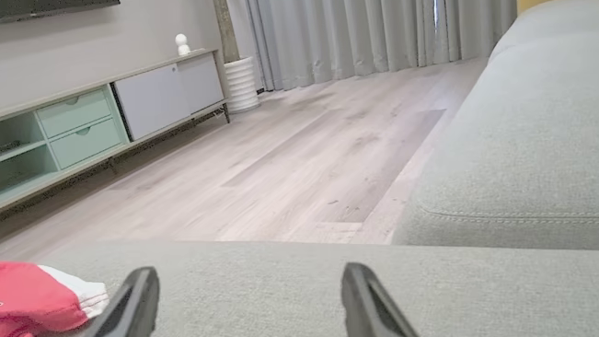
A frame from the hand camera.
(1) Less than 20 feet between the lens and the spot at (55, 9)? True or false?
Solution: true
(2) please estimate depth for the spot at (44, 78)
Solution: 7.7 feet
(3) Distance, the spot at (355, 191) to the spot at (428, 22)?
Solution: 7.7 feet
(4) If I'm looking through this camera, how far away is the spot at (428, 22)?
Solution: 11.4 feet
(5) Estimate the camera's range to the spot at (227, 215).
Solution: 5.0 feet
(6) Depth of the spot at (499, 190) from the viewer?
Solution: 1.7 feet
